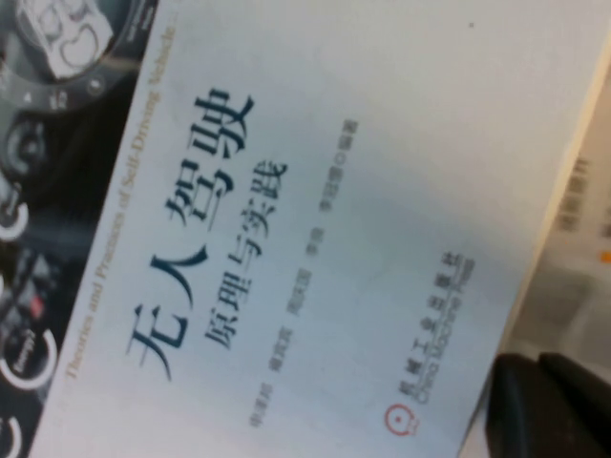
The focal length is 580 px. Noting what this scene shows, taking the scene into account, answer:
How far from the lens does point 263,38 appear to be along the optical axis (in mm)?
126

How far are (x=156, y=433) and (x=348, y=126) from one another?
85mm

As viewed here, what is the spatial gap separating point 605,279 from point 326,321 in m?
0.06

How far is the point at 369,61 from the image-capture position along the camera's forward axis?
0.12 m

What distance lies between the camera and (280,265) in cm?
12.4

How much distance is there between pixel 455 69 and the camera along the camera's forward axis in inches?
4.34

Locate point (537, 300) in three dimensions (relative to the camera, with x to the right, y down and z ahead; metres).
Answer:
(0.053, 0.013, 0.131)

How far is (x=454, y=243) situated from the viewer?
11.1cm

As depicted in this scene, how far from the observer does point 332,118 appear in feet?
0.39

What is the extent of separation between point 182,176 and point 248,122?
0.02 m

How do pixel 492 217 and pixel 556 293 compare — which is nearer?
pixel 492 217

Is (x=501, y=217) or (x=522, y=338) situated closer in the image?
(x=501, y=217)

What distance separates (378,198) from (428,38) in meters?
0.03

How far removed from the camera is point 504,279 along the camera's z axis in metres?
0.11

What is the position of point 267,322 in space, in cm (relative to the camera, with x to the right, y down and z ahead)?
(-0.8, 1.8, 12.6)

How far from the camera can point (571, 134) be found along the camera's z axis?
0.10 m

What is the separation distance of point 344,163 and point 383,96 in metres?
0.01

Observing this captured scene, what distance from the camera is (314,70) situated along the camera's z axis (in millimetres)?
121

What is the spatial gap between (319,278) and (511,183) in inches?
1.64

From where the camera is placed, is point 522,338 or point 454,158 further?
point 522,338

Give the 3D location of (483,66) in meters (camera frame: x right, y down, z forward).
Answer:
(0.033, -0.033, 0.109)
